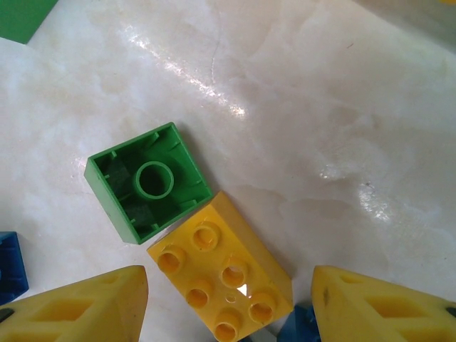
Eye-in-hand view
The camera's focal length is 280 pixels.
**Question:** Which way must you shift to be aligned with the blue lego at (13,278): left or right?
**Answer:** left

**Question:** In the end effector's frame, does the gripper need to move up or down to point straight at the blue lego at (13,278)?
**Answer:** Down

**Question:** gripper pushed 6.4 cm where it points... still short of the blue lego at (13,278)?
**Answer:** Nope

